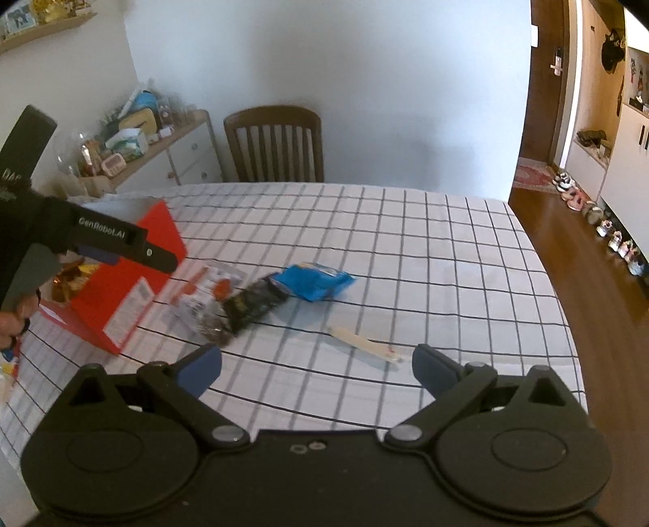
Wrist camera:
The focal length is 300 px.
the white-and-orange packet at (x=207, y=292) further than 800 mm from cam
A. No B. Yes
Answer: A.
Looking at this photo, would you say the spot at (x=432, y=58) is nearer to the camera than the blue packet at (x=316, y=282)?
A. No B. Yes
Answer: A.
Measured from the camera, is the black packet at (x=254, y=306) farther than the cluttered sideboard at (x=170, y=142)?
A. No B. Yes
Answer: A.
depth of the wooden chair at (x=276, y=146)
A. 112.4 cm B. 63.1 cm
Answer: A.
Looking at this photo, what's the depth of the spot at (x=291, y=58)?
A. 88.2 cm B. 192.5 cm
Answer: A.
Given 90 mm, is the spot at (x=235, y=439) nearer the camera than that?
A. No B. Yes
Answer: B.
